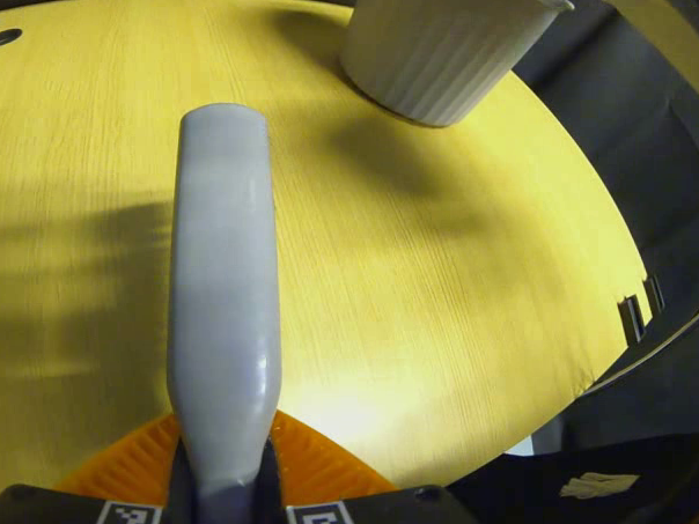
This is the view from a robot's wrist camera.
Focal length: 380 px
- camera-to-pixel [431, 250] distance (cm): 31.1
- camera-to-pixel [188, 133] distance (cm): 12.1
- camera-to-pixel [461, 388] distance (cm): 26.7
